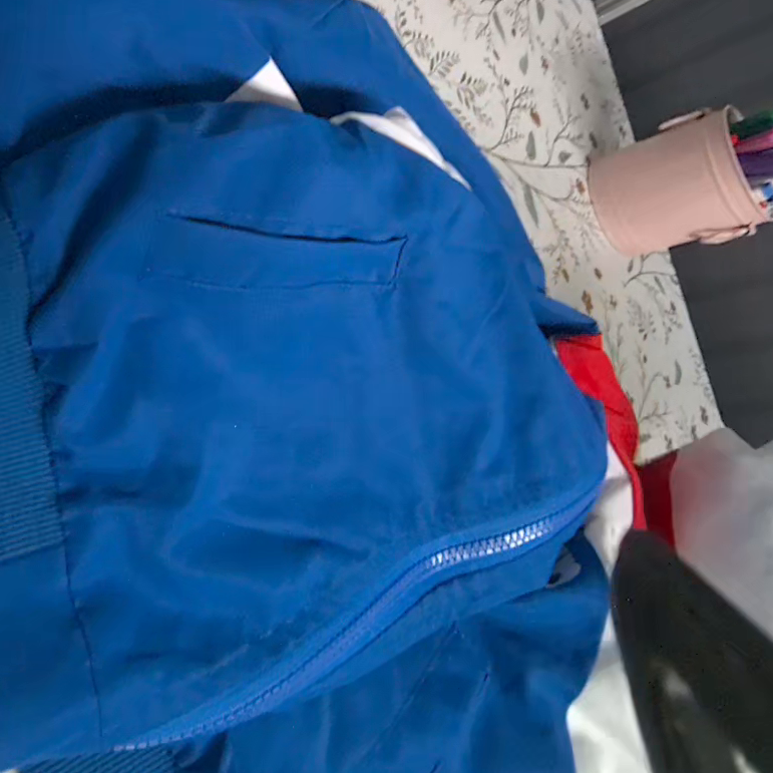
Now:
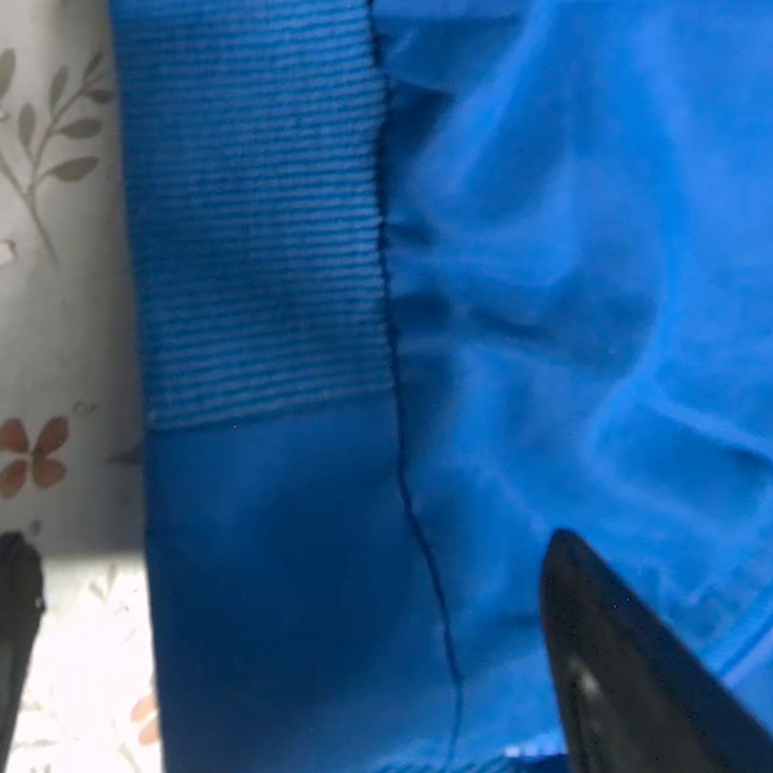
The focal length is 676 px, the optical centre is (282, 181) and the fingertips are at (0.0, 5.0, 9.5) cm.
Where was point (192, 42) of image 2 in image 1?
out of view
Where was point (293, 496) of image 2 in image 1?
[7, 609]
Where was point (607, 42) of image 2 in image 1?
[160, 337]
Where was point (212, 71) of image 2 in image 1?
out of view
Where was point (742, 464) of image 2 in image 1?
[300, 546]
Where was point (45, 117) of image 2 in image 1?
out of view
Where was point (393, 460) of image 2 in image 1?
[63, 580]
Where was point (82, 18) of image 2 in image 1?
out of view
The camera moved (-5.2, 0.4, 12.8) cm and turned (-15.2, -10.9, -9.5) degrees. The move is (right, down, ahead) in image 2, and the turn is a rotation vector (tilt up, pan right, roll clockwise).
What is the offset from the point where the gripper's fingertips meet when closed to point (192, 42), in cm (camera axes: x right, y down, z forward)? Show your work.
Same point in image 1: out of view, so can't triangulate
Estimated depth ≈ 9.6 cm
Right of the camera ≈ -1.3 cm
Down from the camera ≈ -1.8 cm
Offset = (right, down, depth) − fingertips = (-1.3, -1.8, 9.6) − (0.0, 5.0, 9.5) = (-1.3, -6.8, 0.1) cm
Between the fingers? no
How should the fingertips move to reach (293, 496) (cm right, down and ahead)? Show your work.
Same point in image 1: (7, 609)
Lens distortion: small
Corrected for the turn = (7, 609) rotated by (15.2, 10.9, 9.5) degrees = (127, 342)
Disparity in x = 127 − 293 = -166 px
Pixels from centre = 127 − 282 = -155 px
Depth = (focal length × move right − pixels from centre × move ahead) ÷ disparity = (676 × (-5.2) − (-155) × 12.8) ÷ (-166) = (-3515.2 − (-1984)) ÷ (-166) = -1531.2 ÷ (-166) = 9.2 cm
Right of the camera ≈ 0.2 cm
Down from the camera ≈ 4.1 cm
Offset = (right, down, depth) − fingertips = (0.2, 4.1, 9.2) − (0.0, 5.0, 9.5) = (0.2, -0.9, -0.3) cm
Between the fingers? yes
